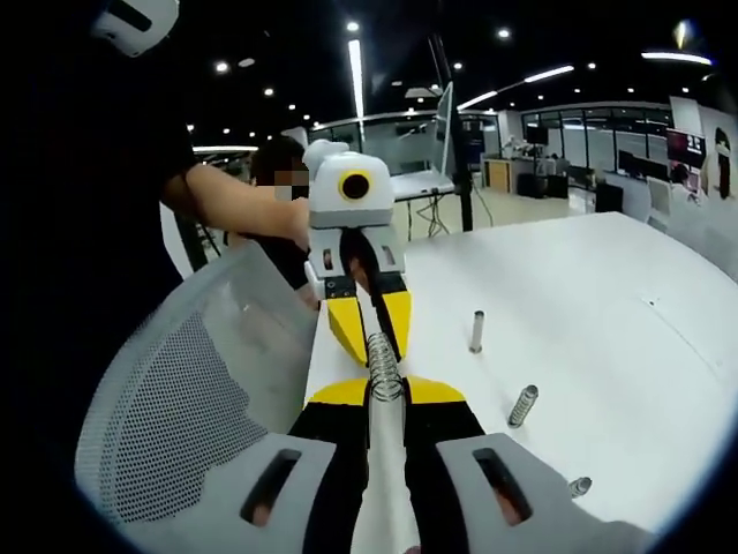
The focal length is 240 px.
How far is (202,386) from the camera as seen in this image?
0.178 m

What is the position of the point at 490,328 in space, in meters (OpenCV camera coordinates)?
(0.158, 0.079, 0.312)

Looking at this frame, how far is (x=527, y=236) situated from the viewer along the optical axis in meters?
0.585

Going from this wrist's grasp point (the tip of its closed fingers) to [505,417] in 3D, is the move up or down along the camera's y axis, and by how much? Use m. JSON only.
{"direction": "down", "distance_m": 0.084}

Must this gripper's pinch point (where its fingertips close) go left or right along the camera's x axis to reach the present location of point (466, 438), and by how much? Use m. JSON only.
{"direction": "right", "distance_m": 0.023}

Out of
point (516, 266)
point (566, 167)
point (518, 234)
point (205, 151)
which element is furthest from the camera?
point (205, 151)

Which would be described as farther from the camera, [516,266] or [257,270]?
[516,266]

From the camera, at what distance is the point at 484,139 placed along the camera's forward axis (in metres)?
4.896

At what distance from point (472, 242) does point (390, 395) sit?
552 mm

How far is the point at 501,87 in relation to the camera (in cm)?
379.8

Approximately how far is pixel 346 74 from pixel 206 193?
15.516 feet

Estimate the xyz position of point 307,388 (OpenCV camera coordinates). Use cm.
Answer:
(-8.7, 14.3, 26.7)

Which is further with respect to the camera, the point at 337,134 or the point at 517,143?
the point at 337,134

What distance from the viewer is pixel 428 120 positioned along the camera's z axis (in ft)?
15.601

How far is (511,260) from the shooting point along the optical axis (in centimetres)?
47.6

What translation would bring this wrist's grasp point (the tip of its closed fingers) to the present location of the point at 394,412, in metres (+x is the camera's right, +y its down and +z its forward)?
(0.013, 0.085, 0.099)

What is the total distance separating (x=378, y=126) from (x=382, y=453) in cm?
590.1

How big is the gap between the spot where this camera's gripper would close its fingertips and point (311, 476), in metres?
0.086

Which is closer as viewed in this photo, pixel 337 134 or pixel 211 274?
pixel 211 274

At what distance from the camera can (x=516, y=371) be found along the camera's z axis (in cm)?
23.7

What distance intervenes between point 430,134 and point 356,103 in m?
1.836

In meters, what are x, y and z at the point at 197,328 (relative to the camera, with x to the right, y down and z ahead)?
(-0.197, 0.061, 0.209)

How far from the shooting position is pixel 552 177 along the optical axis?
3.749m

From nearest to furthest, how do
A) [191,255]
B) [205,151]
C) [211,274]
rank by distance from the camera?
1. [211,274]
2. [191,255]
3. [205,151]

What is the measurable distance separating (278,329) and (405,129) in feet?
18.687

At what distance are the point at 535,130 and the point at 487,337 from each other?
5088mm

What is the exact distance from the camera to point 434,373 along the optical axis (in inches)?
10.40
